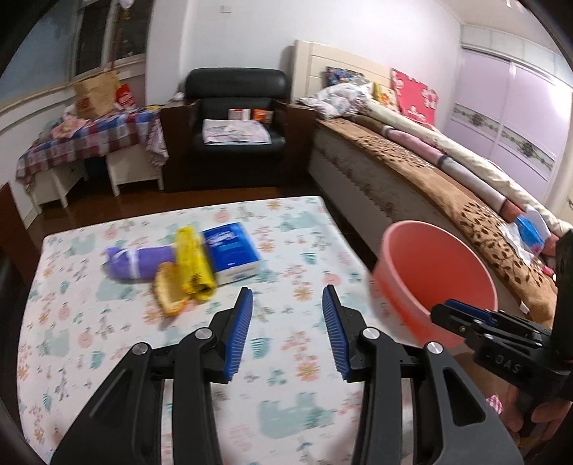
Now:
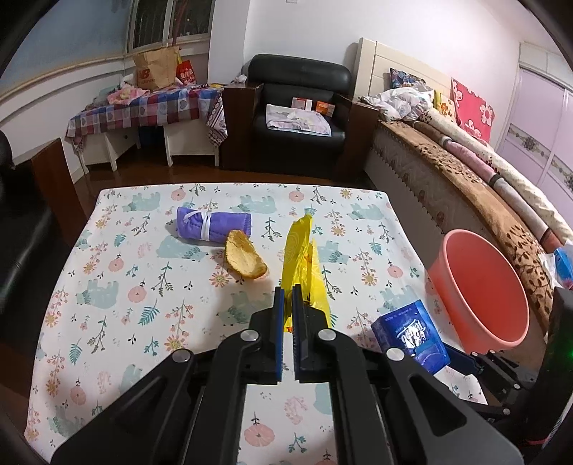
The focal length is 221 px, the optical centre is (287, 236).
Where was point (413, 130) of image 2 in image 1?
[352, 124]
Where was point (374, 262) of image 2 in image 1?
[307, 274]
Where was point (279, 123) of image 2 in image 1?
[217, 138]
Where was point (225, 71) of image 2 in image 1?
[162, 91]
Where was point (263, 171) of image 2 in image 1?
[207, 189]
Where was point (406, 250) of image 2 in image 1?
[344, 254]
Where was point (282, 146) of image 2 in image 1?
[222, 161]
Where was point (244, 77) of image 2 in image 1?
[181, 94]
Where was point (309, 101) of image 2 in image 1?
[246, 111]
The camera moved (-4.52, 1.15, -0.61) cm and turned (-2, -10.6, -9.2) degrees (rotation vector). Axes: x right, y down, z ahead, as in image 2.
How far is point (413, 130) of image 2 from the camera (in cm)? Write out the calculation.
In image 1: (352, 124)
Lens distortion: too large to triangulate
Estimated depth ≈ 103.1 cm
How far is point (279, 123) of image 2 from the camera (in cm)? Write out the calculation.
In image 1: (217, 138)
Lens distortion: too large to triangulate
Estimated depth ≈ 110.8 cm
